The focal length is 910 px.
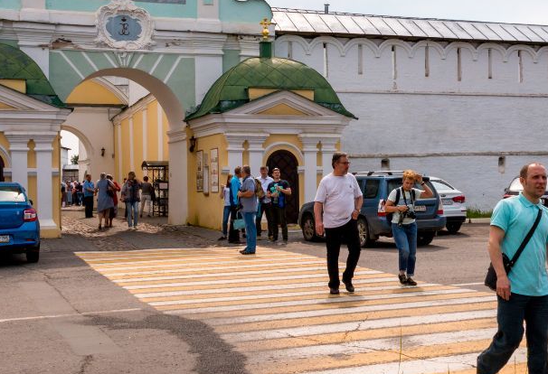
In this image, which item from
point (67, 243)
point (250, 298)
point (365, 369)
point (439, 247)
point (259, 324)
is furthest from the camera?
point (67, 243)

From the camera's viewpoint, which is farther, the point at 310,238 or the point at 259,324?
the point at 310,238

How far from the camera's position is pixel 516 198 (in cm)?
628

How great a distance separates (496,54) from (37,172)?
647 inches

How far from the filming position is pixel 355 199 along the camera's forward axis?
472 inches

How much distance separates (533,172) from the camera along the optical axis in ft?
20.6

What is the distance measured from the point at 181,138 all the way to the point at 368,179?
10.9m

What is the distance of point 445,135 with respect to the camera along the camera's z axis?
3078 cm

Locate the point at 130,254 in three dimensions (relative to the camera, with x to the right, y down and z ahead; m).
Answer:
(-3.03, 1.42, 20.07)

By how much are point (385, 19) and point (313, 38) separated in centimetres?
458

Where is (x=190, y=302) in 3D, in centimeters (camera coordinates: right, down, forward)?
(-104, 144, 1184)

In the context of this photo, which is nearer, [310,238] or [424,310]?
[424,310]

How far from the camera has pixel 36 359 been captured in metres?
8.32

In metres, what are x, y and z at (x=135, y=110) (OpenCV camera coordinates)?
(-6.65, -3.71, 44.64)

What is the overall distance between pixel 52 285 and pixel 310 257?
5436mm

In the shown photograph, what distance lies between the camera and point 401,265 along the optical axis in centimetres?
1272

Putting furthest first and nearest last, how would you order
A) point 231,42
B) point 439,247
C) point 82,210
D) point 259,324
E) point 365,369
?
point 82,210 → point 231,42 → point 439,247 → point 259,324 → point 365,369

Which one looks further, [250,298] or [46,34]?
[46,34]

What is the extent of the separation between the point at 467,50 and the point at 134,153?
19.6 m

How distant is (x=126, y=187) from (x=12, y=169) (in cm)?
601

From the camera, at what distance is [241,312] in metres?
10.8

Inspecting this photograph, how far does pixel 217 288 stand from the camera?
1325 cm

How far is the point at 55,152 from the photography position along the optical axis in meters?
24.8
